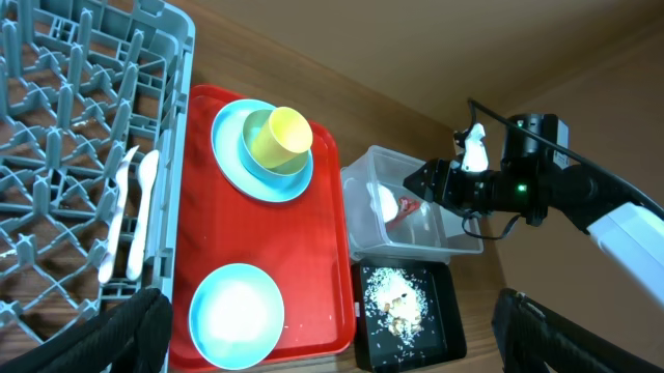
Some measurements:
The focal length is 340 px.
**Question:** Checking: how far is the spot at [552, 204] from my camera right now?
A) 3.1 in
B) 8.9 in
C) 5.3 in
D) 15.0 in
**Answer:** D) 15.0 in

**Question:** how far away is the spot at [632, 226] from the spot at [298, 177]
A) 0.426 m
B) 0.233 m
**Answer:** A) 0.426 m

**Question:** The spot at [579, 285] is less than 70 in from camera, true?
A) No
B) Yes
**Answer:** B) Yes

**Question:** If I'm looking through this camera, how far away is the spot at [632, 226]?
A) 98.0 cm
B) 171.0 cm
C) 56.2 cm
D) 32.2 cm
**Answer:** D) 32.2 cm

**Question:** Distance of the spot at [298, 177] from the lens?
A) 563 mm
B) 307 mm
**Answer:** A) 563 mm

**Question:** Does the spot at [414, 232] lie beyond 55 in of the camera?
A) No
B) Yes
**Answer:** A) No

